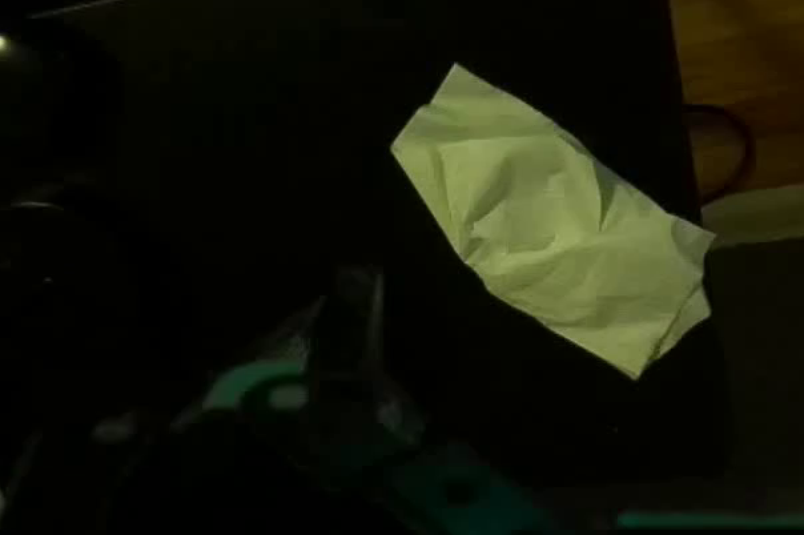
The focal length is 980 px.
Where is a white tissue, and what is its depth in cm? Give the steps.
Position in the image: (569, 241)
Edge pixels: (407, 125), (690, 326)
Apparent size = sqrt((690 - 407)^2 + (326 - 125)^2) = 347 px
Physical size: about 21.9 cm
Distance from the camera = focal length * physical size / apparent size = 980 * 21.9 / 347 = 61.9 cm
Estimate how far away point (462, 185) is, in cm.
61.7
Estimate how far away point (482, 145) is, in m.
0.609
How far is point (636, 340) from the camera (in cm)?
62.2
